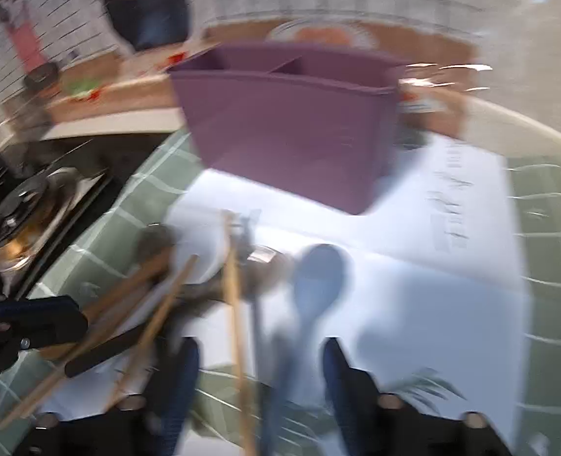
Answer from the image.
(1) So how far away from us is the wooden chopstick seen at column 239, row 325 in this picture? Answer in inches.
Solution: It's about 6.7 in away.
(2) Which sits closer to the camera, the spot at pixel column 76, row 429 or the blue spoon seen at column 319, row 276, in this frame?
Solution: Closer: the spot at pixel column 76, row 429
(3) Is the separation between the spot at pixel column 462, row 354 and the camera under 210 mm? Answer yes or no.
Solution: Yes.
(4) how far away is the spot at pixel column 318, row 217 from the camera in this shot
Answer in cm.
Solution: Maybe 23.0 cm.
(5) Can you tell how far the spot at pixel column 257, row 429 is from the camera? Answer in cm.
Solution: 13.5 cm or so.
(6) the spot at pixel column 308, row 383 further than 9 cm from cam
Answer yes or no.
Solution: Yes.
